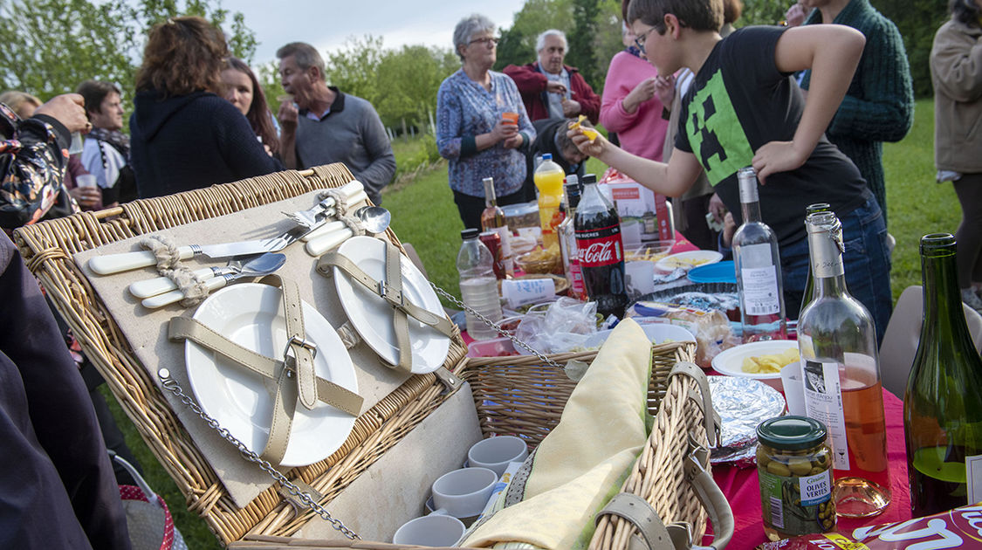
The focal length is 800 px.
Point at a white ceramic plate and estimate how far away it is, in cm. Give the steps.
Pixel: (256, 391)
Opposite edges: (209, 297), (330, 454)
Size in pixels = √((330 − 209)² + (454 − 297)²) = 198 px
True size ≈ 21.4 cm
Distance = focal length × true size ÷ size in pixels = 800 × 21.4 ÷ 198 = 86.5 cm
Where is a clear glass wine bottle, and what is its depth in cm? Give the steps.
Pixel: (845, 377)
Opposite edges: (818, 212), (865, 516)
Size in pixels = √((865 − 818)² + (516 − 212)²) = 308 px
True size ≈ 28.6 cm
Distance = focal length × true size ÷ size in pixels = 800 × 28.6 ÷ 308 = 74.3 cm
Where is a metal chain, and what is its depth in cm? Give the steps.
Pixel: (251, 455)
Opposite edges: (157, 374), (353, 539)
Size in pixels = √((353 − 157)² + (539 − 374)²) = 256 px
True size ≈ 25.3 cm
Distance = focal length × true size ÷ size in pixels = 800 × 25.3 ÷ 256 = 79.1 cm
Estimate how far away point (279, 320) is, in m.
0.902
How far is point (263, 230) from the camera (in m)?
0.986
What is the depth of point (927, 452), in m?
0.748
